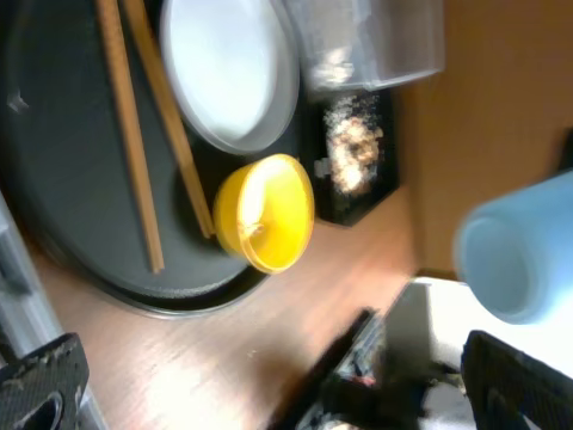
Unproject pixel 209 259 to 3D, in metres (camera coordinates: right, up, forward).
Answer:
(-0.077, -0.044, 0.382)

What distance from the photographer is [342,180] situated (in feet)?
1.795

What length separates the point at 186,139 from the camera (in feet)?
1.160

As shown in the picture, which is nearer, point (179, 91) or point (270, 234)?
point (179, 91)

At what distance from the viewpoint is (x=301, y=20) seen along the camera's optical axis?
0.473m

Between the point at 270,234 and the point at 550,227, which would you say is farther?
the point at 270,234

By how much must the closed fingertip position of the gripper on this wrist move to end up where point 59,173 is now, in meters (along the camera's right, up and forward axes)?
(-0.158, 0.063, 0.174)

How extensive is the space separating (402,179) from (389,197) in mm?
75

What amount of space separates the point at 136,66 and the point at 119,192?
104 mm

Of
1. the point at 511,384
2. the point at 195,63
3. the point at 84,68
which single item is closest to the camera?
the point at 511,384

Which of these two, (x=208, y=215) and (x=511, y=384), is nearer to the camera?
(x=511, y=384)

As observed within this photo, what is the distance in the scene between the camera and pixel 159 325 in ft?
1.123

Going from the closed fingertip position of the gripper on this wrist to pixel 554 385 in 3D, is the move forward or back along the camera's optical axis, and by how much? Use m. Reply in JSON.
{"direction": "back", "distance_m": 0.027}

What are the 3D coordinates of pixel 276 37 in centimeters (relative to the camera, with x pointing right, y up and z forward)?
(-1.2, 20.1, 43.8)

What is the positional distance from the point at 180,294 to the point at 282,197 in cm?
15.8

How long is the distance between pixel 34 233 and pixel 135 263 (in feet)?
0.272

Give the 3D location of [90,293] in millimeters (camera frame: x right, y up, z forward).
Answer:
(-151, -60, 293)

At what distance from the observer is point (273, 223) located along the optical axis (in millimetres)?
439

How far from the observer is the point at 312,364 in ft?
1.769

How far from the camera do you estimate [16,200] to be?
0.243m

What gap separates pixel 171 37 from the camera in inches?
12.94

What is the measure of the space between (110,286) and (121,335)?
0.047 meters

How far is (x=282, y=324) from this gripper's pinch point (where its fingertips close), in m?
0.400

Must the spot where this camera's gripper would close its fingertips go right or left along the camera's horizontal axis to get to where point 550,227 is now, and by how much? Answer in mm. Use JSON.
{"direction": "right", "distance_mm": 104}

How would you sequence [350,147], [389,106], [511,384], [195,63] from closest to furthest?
1. [511,384]
2. [195,63]
3. [350,147]
4. [389,106]

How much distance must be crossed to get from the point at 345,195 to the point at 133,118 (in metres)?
0.328

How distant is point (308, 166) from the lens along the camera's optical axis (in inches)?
20.00
